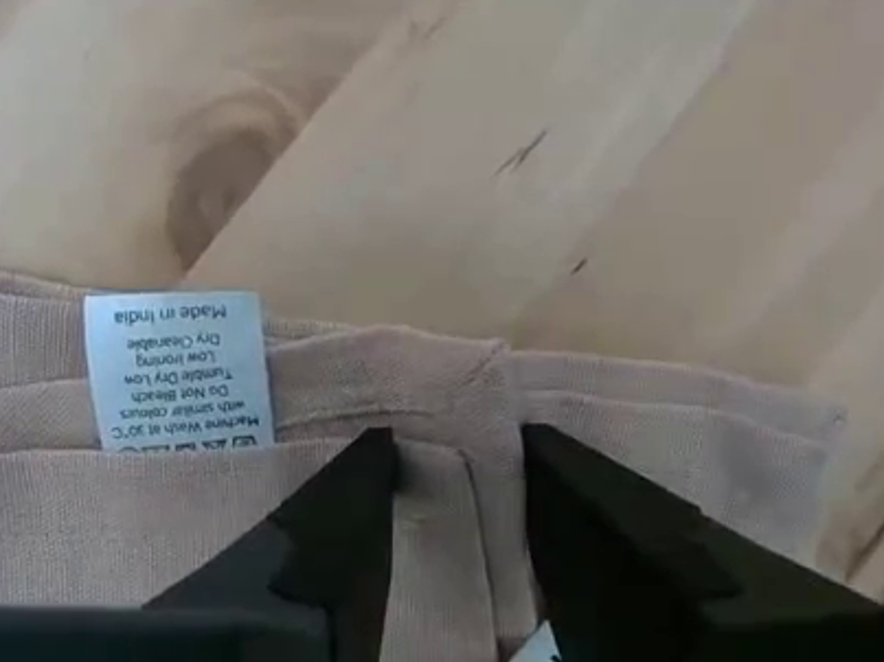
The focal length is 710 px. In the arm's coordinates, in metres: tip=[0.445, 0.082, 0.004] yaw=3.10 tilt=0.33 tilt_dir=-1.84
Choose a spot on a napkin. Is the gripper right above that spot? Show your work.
Napkin: pixel (457, 446)
Spot straight below the gripper: (456, 461)
Offset right in the picture ≈ 0.000 m
Offset up in the picture ≈ 0.002 m
Picture right, in the arm's axes = (cos(yaw), sin(yaw)) = (cos(3.10), sin(3.10)) = (-0.999, 0.042)
Picture up, in the arm's axes = (-sin(yaw), cos(yaw)) = (-0.042, -0.999)
Move = offset right × picture right + offset up × picture up = 0.000 × (-0.999, 0.042) + 0.002 × (-0.042, -0.999) = (0.000, -0.002) m
New position = tip + move = (0.445, 0.082) + (0.000, -0.002) = (0.445, 0.080) m
Length of the move = √(0.000² + (-0.002)²) = 0.002 m
Lined up (within 0.02 m)? 0.002 < 0.02, so yes
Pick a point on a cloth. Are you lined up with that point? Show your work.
Cloth: pixel (14, 483)
Spot straight below the gripper: (456, 461)
Offset right in the picture ≈ -0.069 m
Offset up in the picture ≈ -0.004 m
Picture right, in the arm's axes = (cos(yaw), sin(yaw)) = (cos(3.10), sin(3.10)) = (-0.999, 0.042)
Picture up, in the arm's axes = (-sin(yaw), cos(yaw)) = (-0.042, -0.999)
Move = offset right × picture right + offset up × picture up = -0.069 × (-0.999, 0.042) + (-0.004) × (-0.042, -0.999) = (0.069, 0.001) m
New position = tip + move = (0.445, 0.082) + (0.069, 0.001) = (0.514, 0.083) m
Length of the move = √(0.069² + 0.001²) = 0.069 m
Lined up (within 0.02 m)? 0.069 ≥ 0.02, so no
